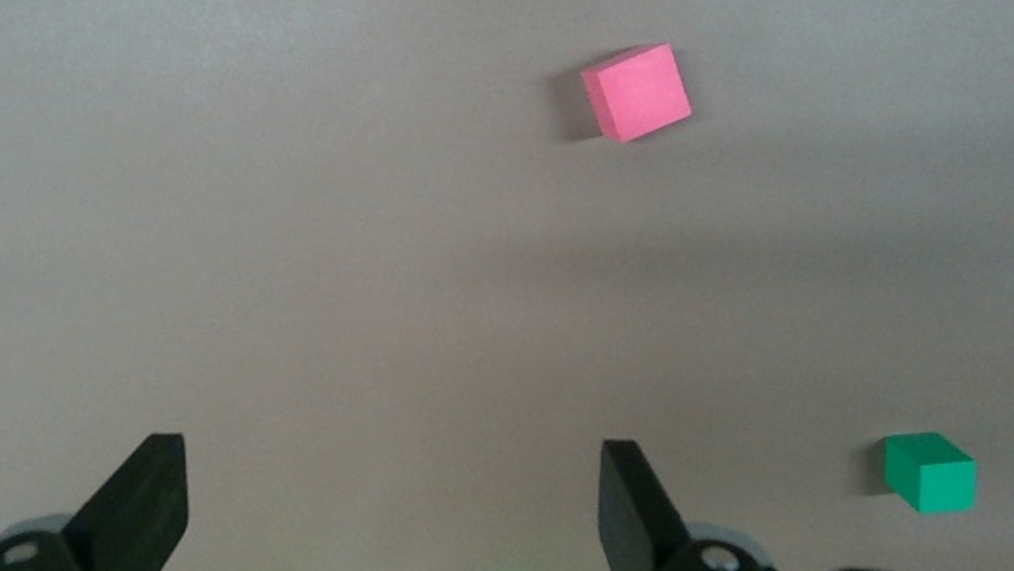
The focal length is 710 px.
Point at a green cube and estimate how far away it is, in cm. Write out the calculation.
Location: (931, 470)
Edge pixels: (930, 433), (930, 511)
Span in the image = 511 - 433 = 78 px
Actual span ≈ 7.1 cm
Depth = focal length · actual span / span in the image = 710 · 7.1 / 78 = 64.6 cm
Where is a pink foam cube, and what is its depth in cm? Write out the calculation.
Location: (636, 91)
Edge pixels: (595, 107), (680, 76)
Span in the image = √((680 - 595)² + (107 - 76)²) = 90 px
Actual span ≈ 6.8 cm
Depth = focal length · actual span / span in the image = 710 · 6.8 / 90 = 53.6 cm
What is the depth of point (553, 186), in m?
0.620
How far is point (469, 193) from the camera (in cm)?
62.1
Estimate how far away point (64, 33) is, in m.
0.592
